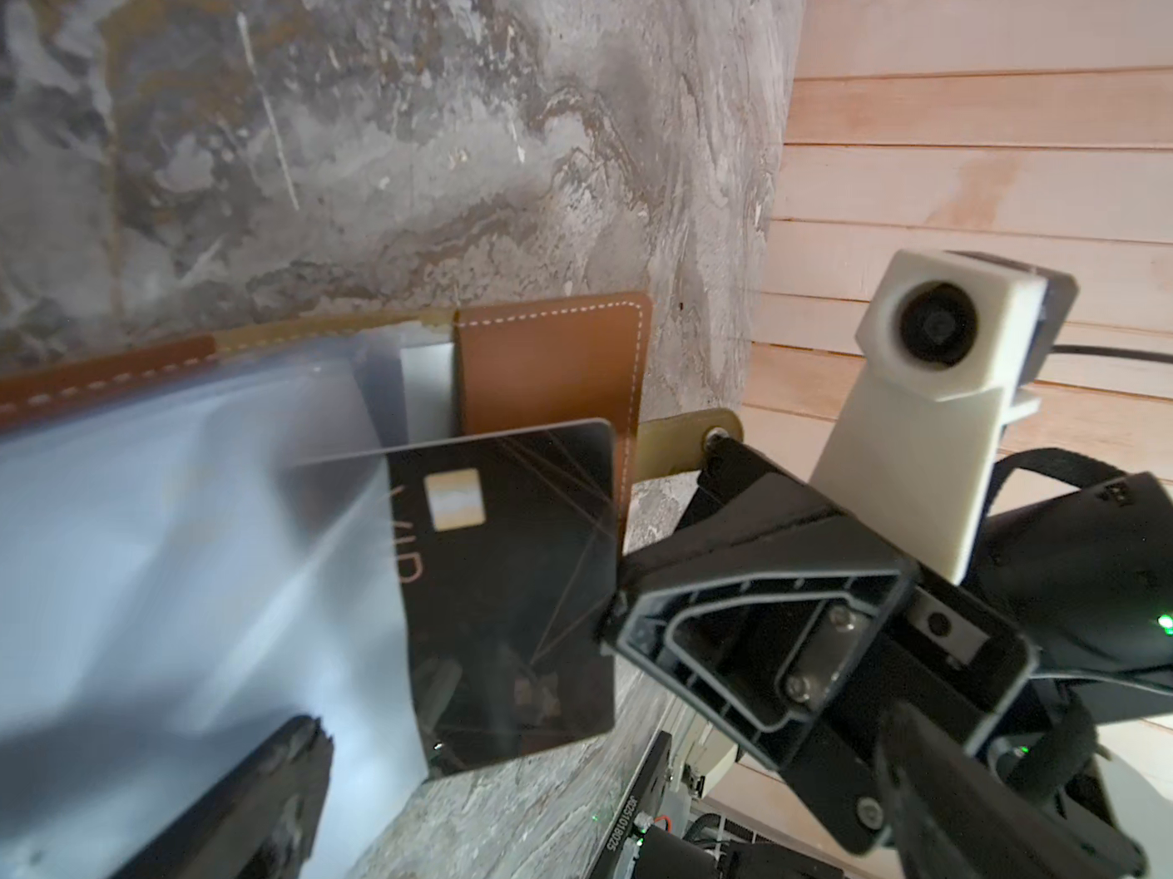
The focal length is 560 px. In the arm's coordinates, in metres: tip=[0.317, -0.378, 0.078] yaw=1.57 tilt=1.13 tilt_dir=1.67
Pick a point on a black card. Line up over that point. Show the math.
Black card: at (508, 580)
Where the gripper would land: (420, 671)
Offset right in the image: about 0.014 m
Offset up in the image: about 0.015 m
Image right, in the arm's axes = (cos(yaw), sin(yaw)) = (cos(1.57), sin(1.57)) = (0.001, 1.000)
Image up, in the arm's axes = (-sin(yaw), cos(yaw)) = (-1.000, 0.001)
Move = offset right * image right + offset up * image up = 0.014 * (0.001, 1.000) + 0.015 * (-1.000, 0.001) = (-0.015, 0.014) m
New position = tip + move = (0.317, -0.378) + (-0.015, 0.014) = (0.302, -0.364) m
Distance to move = sqrt((-0.015)^2 + 0.014^2) = 0.021 m
Already lined up (within 0.02 m)? 0.021 >= 0.02, so no
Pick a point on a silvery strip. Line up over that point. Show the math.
Silvery strip: at (424, 387)
Where the gripper would land: (420, 671)
Offset right in the image: about 0.019 m
Offset up in the image: about 0.047 m
Image right, in the arm's axes = (cos(yaw), sin(yaw)) = (cos(1.57), sin(1.57)) = (0.001, 1.000)
Image up, in the arm's axes = (-sin(yaw), cos(yaw)) = (-1.000, 0.001)
Move = offset right * image right + offset up * image up = 0.019 * (0.001, 1.000) + 0.047 * (-1.000, 0.001) = (-0.047, 0.019) m
New position = tip + move = (0.317, -0.378) + (-0.047, 0.019) = (0.270, -0.359) m
Distance to move = sqrt((-0.047)^2 + 0.019^2) = 0.051 m
Already lined up (within 0.02 m)? 0.051 >= 0.02, so no
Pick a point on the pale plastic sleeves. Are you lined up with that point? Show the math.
Pale plastic sleeves: at (76, 553)
Where the gripper would land: (420, 671)
Offset right in the image: about -0.037 m
Offset up in the image: about 0.044 m
Image right, in the arm's axes = (cos(yaw), sin(yaw)) = (cos(1.57), sin(1.57)) = (0.001, 1.000)
Image up, in the arm's axes = (-sin(yaw), cos(yaw)) = (-1.000, 0.001)
Move = offset right * image right + offset up * image up = -0.037 * (0.001, 1.000) + 0.044 * (-1.000, 0.001) = (-0.044, -0.037) m
New position = tip + move = (0.317, -0.378) + (-0.044, -0.037) = (0.273, -0.415) m
Distance to move = sqrt((-0.044)^2 + (-0.037)^2) = 0.057 m
Lined up (within 0.02 m)? 0.057 >= 0.02, so no
